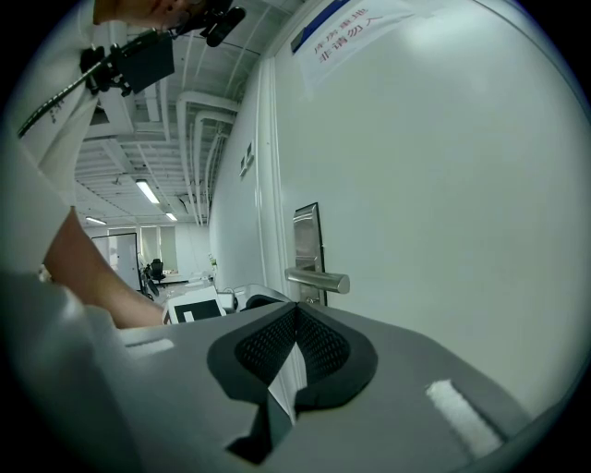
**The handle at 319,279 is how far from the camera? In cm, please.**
17.7 cm.

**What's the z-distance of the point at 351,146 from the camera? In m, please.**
0.188 m.

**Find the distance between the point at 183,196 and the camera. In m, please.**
2.846 m.

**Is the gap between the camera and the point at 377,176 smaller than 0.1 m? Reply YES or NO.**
NO.

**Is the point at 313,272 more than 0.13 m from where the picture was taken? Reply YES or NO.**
YES.

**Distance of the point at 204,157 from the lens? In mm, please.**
1667 mm.

